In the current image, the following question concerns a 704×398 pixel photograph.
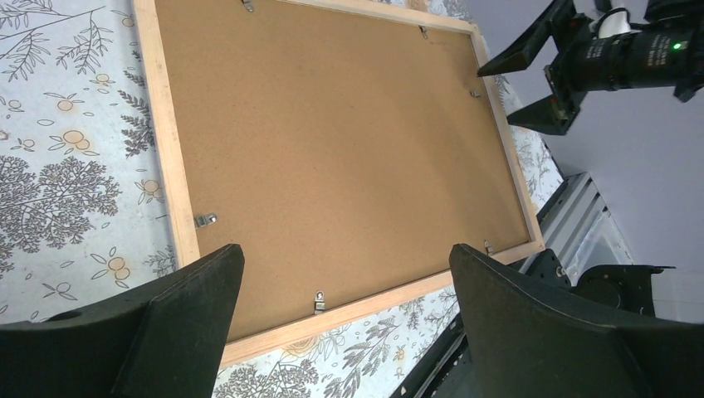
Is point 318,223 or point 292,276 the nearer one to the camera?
point 292,276

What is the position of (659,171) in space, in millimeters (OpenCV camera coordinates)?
(481, -50, 555)

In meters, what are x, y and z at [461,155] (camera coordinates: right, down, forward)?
(0.138, -0.061, 0.458)

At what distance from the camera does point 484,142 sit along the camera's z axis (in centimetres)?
48.9

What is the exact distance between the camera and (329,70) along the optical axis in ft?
1.243

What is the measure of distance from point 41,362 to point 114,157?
25.4 cm

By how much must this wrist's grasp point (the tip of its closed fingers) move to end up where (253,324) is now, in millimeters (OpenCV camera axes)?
(-78, 79, 137)

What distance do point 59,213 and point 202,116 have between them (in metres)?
0.124

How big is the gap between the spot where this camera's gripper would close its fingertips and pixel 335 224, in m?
0.192

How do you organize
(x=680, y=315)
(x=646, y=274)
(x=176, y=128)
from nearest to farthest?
(x=176, y=128)
(x=680, y=315)
(x=646, y=274)

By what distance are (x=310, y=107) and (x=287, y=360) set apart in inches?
9.21

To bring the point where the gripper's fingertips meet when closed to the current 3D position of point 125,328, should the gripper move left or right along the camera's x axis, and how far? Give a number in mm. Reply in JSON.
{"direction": "left", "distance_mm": 44}

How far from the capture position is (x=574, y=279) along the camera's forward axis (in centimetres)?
52.7

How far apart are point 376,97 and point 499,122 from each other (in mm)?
218

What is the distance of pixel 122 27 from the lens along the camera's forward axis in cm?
28.6

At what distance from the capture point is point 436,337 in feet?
1.232

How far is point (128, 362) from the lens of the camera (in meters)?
0.072

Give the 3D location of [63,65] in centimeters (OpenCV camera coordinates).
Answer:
(-21.3, -10.0, 25.9)

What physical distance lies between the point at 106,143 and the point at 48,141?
1.31 inches

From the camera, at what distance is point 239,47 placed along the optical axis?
33.2 centimetres

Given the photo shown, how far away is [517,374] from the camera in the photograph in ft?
0.295

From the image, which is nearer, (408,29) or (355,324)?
(355,324)

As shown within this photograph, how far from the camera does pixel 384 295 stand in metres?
0.350

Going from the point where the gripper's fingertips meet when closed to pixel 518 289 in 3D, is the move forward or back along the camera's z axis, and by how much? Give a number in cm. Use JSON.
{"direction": "back", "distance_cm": 5.7}

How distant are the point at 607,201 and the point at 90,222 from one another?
0.744 m

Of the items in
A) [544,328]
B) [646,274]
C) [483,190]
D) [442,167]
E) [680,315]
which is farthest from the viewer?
[483,190]

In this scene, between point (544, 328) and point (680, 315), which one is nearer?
point (544, 328)
